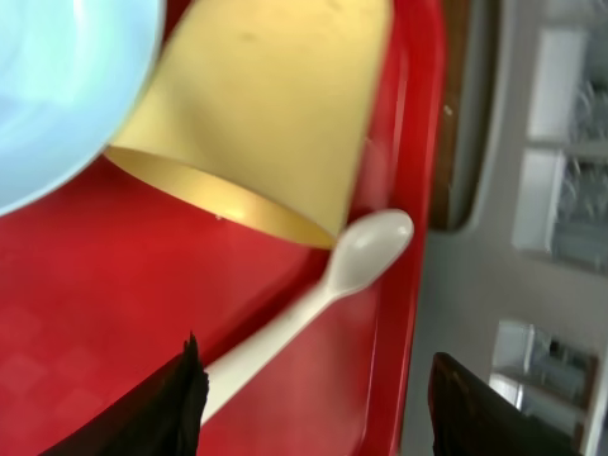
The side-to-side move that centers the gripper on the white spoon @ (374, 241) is 2.8 centimetres to the right.
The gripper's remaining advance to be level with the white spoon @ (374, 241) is 10.4 centimetres.
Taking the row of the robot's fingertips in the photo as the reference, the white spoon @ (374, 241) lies above it.
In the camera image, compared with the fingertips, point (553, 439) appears lower.
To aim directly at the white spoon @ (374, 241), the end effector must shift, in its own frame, down.
